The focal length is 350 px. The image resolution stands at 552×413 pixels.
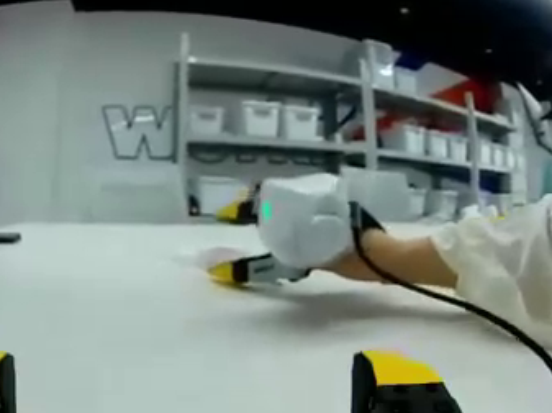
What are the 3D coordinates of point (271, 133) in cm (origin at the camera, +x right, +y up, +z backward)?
(-2.5, 51.6, -245.9)

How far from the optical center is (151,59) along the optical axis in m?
2.763

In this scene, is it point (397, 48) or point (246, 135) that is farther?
point (397, 48)

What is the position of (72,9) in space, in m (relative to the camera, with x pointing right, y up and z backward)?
(-1.735, 1.859, -2.420)

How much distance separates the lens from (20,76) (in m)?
2.135

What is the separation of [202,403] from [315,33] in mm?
3895

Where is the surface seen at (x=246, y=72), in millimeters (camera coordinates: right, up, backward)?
(-191, 1027, -2558)

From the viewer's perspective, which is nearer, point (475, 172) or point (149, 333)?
point (149, 333)

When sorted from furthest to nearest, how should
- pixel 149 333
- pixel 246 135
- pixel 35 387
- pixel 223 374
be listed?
pixel 246 135, pixel 149 333, pixel 223 374, pixel 35 387

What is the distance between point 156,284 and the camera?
366mm

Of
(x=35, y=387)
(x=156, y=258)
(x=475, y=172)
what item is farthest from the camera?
(x=475, y=172)

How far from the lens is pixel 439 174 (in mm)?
4005

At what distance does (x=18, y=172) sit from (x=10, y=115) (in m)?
0.494

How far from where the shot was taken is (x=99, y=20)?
2548 mm

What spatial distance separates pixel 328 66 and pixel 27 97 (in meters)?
2.955

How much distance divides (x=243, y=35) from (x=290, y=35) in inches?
21.06

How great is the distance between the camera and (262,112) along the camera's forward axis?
2.423m

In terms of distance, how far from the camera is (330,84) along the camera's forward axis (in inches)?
112.98

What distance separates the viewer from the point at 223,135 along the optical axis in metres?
2.414

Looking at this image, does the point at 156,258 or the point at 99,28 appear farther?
the point at 99,28

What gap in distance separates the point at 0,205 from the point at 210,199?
1.685 m

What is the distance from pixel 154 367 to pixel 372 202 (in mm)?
1518

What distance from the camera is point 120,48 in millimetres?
2641
